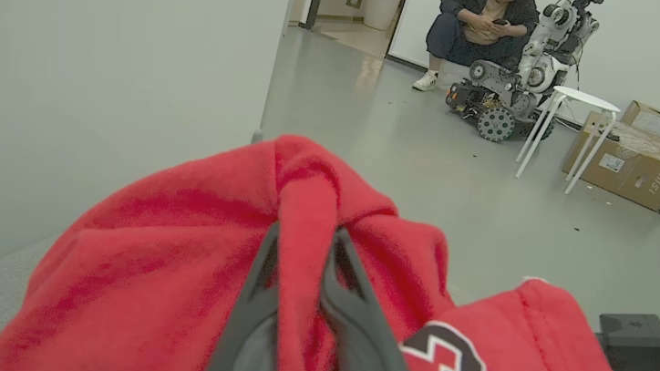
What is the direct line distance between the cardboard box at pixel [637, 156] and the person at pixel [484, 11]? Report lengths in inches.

Just about 57.6in.

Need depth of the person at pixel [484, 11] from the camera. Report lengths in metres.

Close to 3.380m.

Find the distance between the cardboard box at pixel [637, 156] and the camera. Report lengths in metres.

Depth: 2.648m.

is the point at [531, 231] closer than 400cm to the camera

yes

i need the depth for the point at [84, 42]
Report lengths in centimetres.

Close to 66.9cm.

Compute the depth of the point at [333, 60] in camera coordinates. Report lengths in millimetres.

Around 3729mm.

